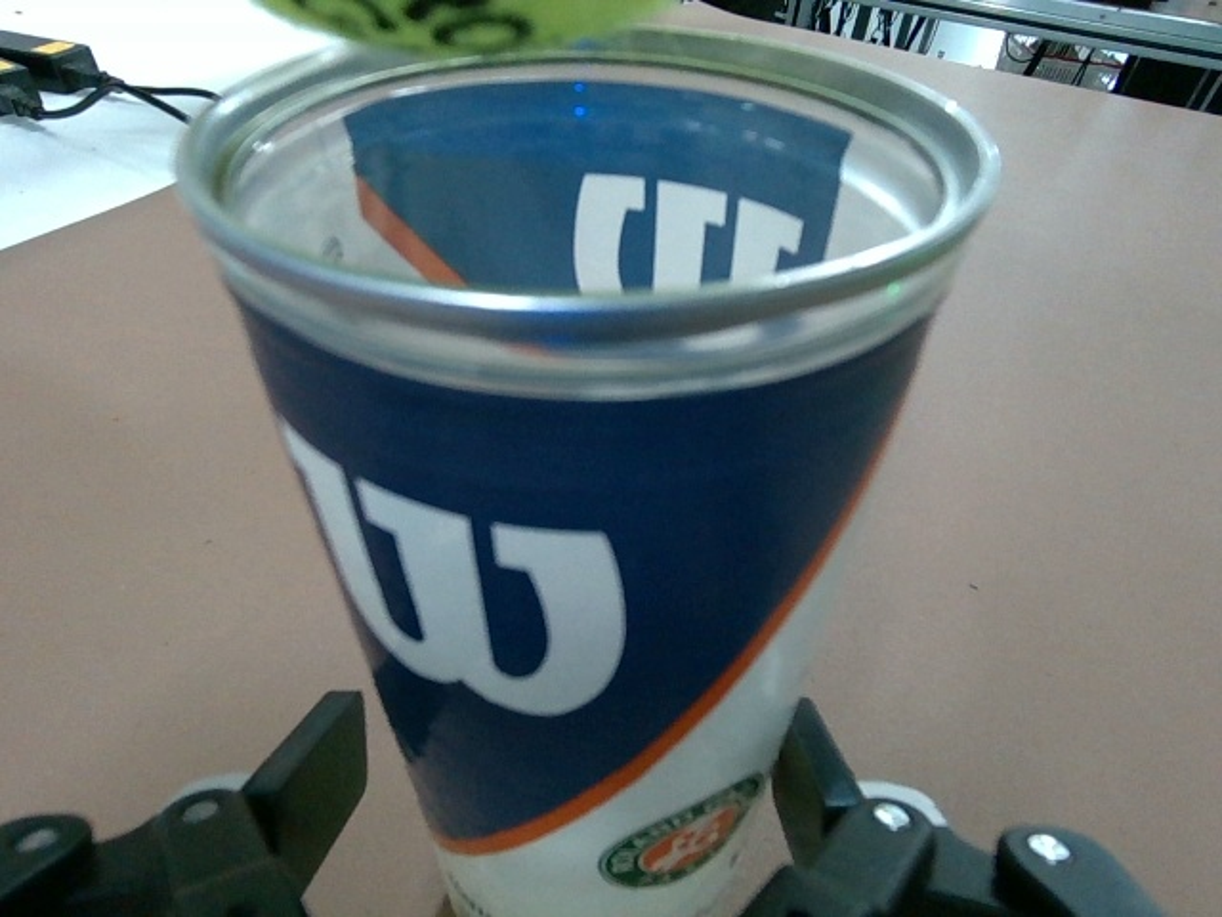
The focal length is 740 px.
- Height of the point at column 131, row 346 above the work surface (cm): 0.0
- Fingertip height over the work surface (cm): 7.6
